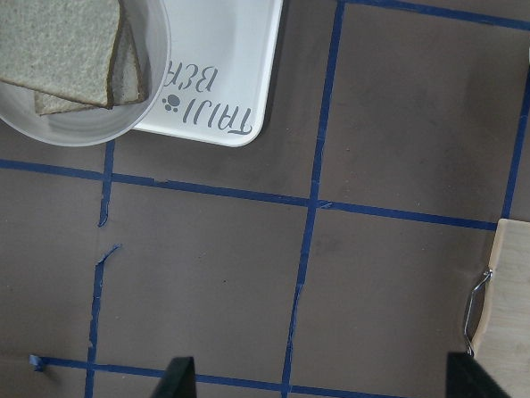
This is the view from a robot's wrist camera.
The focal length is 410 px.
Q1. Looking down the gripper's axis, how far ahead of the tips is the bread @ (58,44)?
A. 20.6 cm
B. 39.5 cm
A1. A

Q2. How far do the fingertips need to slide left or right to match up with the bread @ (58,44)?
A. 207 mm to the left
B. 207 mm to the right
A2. A

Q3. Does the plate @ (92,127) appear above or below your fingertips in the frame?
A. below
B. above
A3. B

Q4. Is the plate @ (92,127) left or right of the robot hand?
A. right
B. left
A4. B

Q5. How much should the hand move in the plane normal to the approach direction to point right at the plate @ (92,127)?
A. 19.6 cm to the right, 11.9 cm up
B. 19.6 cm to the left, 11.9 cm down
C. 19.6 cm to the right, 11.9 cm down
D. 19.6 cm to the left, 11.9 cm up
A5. D

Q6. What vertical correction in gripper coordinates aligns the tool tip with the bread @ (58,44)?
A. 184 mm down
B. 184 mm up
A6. B

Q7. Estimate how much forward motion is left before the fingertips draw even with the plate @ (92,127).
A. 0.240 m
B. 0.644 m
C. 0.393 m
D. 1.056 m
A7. A

